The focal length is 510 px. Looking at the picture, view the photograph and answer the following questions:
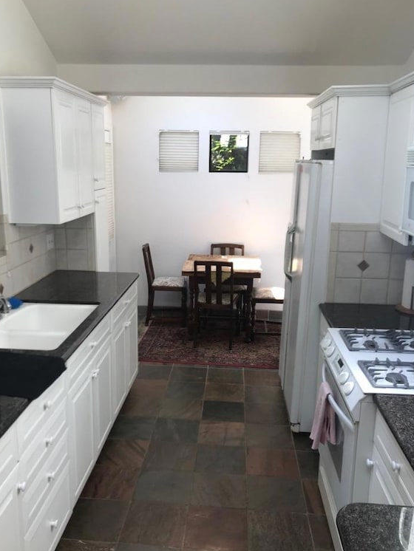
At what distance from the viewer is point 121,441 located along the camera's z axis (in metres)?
3.30

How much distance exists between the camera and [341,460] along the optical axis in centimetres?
230

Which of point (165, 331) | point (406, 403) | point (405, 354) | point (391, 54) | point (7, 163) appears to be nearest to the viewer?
point (406, 403)

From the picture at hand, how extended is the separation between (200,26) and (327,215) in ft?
5.11

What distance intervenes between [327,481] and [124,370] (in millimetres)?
1583

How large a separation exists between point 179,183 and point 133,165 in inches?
22.4

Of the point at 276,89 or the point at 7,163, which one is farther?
the point at 276,89

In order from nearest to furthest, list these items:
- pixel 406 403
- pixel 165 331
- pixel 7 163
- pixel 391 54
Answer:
1. pixel 406 403
2. pixel 7 163
3. pixel 391 54
4. pixel 165 331

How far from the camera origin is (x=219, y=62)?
12.5 ft

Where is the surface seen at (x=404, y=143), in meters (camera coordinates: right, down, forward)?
(1.03, -0.69, 2.70)

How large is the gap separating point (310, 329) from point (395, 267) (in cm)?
66

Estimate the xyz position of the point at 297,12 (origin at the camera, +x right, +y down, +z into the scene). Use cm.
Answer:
(58, -169, 333)

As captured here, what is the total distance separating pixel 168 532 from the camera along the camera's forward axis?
2494 mm

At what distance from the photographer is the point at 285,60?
12.4 ft

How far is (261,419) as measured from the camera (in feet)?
12.0

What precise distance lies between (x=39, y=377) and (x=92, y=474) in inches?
46.9

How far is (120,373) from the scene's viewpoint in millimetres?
3441

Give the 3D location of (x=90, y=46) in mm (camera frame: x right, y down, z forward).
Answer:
(-835, -1638, 3678)

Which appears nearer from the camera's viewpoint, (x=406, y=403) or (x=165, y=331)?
(x=406, y=403)

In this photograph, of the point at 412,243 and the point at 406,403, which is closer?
the point at 406,403

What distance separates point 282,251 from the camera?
5.98m

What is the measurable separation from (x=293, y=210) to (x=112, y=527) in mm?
2315

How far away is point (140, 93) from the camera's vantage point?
3956 mm
